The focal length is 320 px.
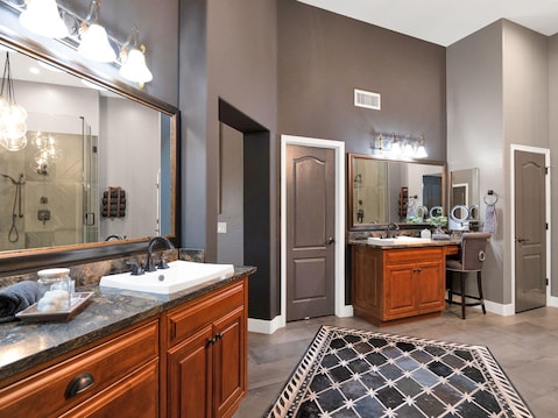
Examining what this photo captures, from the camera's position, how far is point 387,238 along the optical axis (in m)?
4.13

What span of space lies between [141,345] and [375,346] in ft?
8.18

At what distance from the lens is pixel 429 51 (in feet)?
15.2

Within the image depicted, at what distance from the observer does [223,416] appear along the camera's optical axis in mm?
1702

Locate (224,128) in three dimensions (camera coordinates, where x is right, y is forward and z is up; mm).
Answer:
(-628, 3622, 917)

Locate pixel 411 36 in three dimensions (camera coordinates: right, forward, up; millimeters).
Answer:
(1840, 4491, 2397)

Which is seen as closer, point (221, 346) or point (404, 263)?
point (221, 346)

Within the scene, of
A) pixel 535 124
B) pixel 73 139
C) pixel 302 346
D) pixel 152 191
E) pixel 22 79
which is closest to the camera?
pixel 22 79

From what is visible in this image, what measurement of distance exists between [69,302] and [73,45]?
4.14 feet

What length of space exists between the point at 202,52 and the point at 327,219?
235cm

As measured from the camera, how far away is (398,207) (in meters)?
4.30

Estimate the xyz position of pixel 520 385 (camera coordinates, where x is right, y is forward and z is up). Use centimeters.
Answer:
(176, 239, -129)

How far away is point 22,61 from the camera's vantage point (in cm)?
134

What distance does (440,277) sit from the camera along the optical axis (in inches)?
152

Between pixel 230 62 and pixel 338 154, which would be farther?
pixel 338 154

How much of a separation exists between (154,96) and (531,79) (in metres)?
4.86

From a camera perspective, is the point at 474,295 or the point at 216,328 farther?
the point at 474,295

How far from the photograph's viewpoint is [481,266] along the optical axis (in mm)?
3957

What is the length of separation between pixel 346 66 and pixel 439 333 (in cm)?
326

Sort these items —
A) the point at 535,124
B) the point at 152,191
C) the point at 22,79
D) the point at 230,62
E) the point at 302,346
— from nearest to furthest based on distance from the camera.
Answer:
the point at 22,79
the point at 152,191
the point at 230,62
the point at 302,346
the point at 535,124

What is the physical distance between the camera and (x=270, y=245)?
11.1ft

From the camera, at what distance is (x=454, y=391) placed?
7.47 ft

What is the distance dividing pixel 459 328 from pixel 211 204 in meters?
3.04
